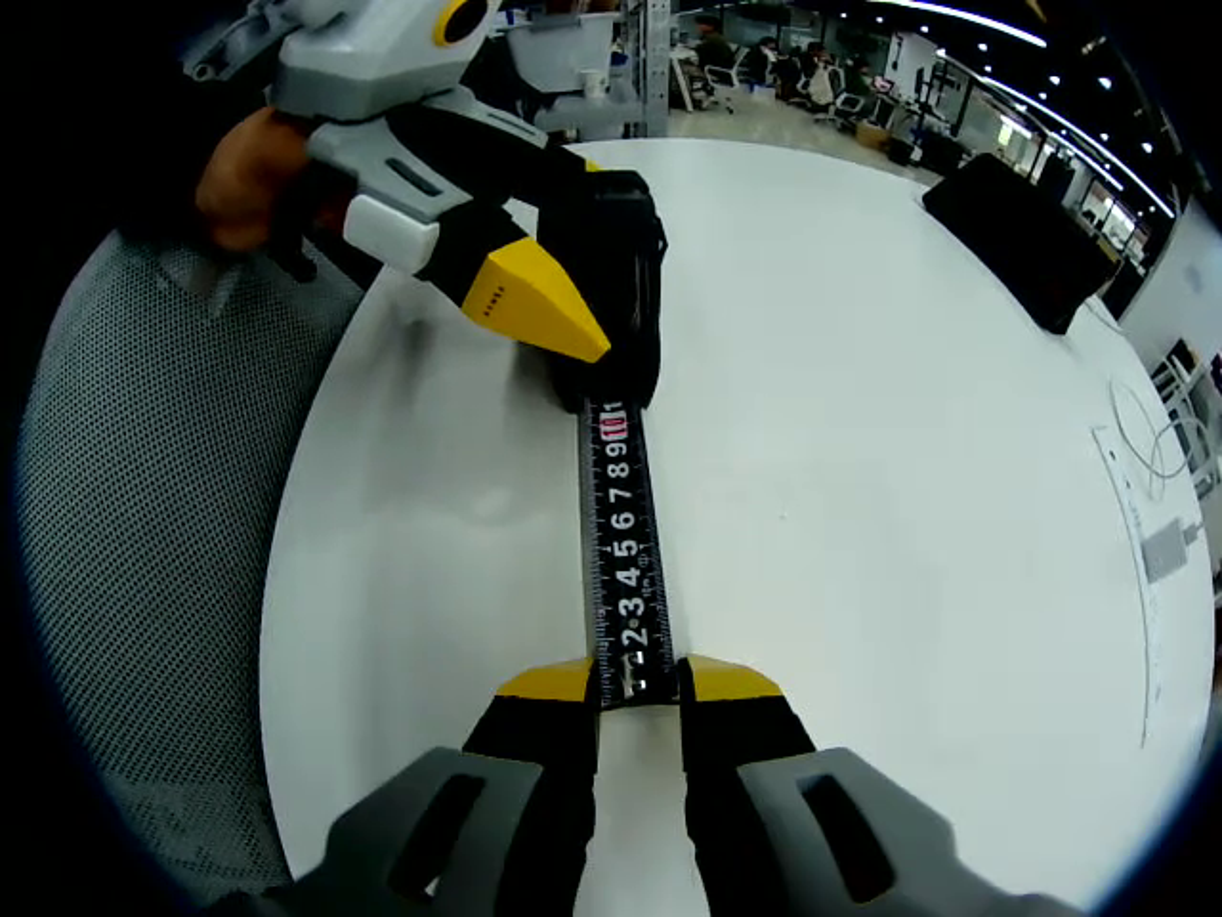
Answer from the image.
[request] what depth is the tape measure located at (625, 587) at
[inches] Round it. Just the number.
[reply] 5
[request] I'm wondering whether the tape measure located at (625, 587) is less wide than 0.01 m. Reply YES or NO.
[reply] NO
